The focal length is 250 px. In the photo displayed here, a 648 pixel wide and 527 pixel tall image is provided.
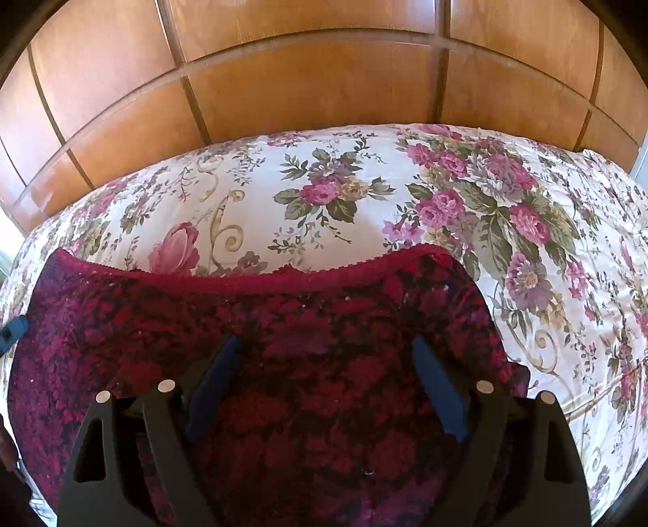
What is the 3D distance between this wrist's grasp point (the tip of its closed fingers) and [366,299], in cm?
3.0

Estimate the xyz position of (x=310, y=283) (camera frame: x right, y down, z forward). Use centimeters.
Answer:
(-0.7, 0.7, 13.2)

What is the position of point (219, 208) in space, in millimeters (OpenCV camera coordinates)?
(-97, -58, 213)

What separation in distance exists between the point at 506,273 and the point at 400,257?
109 mm

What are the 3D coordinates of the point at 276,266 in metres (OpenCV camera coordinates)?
(-0.033, -0.003, 0.174)

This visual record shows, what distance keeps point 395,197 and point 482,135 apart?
22.5 cm

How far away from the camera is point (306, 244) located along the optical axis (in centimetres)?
18.2

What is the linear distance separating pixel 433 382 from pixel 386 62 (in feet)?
1.24

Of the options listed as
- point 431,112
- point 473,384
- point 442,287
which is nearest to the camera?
point 473,384

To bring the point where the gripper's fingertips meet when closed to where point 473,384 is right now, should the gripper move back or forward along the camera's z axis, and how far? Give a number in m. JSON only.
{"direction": "back", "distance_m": 0.059}

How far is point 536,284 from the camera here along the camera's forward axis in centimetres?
14.9

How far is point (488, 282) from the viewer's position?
156 millimetres

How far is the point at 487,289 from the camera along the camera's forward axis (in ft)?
0.50

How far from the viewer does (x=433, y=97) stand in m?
0.29

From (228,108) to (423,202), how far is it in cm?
32.5

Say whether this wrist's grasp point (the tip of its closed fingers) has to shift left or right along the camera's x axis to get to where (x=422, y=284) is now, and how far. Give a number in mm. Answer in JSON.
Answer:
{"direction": "right", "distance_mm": 50}

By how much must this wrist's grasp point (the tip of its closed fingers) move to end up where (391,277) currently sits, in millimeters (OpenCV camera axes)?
(34, -33, -1)

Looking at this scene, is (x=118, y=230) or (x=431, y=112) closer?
(x=118, y=230)

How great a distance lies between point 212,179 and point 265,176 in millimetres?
64

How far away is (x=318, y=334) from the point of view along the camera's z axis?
0.418 feet

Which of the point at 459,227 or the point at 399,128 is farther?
the point at 399,128

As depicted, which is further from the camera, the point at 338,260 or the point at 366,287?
the point at 338,260

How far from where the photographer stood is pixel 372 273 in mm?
130

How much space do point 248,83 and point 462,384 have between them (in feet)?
1.34

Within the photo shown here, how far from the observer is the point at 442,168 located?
22.4cm

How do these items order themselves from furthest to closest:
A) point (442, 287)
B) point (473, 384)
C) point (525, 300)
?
point (525, 300) → point (442, 287) → point (473, 384)

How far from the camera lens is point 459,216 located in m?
0.19
